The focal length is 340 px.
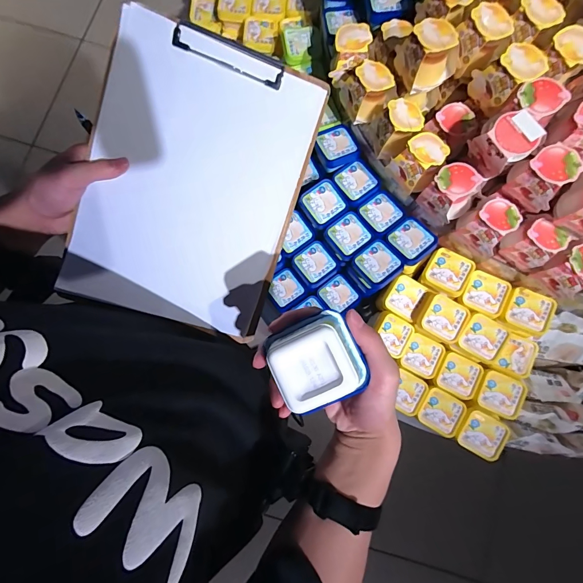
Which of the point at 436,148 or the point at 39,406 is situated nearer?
the point at 39,406

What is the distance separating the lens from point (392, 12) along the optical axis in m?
0.56

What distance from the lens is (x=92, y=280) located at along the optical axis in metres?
0.37

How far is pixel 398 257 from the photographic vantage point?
0.60 m

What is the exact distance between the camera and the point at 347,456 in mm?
314

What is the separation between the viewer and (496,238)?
50.9cm

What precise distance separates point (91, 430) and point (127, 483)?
0.04m

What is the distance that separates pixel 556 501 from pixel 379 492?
6.594 feet

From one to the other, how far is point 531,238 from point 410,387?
1.029ft

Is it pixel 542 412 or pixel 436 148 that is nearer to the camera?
pixel 436 148

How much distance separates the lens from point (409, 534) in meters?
1.55

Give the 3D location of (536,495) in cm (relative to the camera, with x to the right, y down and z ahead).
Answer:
(121.2, 101.0, 168.7)

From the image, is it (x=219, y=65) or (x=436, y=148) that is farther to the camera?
(x=436, y=148)

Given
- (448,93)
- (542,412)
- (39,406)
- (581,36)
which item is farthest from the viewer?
(542,412)

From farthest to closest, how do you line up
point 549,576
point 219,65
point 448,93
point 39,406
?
point 549,576 → point 448,93 → point 219,65 → point 39,406

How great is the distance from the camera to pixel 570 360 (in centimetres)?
66.6

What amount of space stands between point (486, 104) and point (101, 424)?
61.7 centimetres

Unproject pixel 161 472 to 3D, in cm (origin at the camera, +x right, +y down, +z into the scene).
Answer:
(-8.2, 11.4, 21.4)

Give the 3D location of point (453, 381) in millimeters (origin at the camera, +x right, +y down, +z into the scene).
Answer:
(298, 164, 625)

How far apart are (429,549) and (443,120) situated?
5.692ft

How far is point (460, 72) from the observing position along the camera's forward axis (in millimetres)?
518

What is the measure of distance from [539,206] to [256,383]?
45.8 centimetres

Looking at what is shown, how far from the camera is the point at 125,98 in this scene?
0.36 meters
